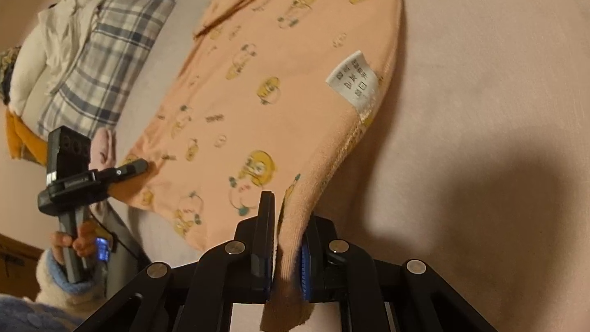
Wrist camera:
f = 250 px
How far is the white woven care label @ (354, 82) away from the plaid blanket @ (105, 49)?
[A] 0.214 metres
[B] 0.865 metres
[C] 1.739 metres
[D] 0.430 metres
[B]
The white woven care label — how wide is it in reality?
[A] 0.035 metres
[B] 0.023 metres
[B]
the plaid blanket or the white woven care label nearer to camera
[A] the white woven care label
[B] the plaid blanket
[A]
